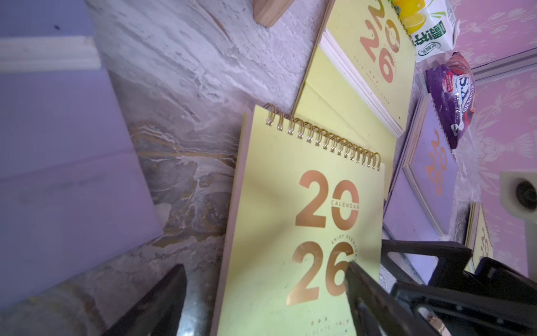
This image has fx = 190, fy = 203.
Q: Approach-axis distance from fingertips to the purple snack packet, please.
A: 256mm.
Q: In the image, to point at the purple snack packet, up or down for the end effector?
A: Up.
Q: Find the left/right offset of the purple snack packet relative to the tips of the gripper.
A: Right: 288mm.
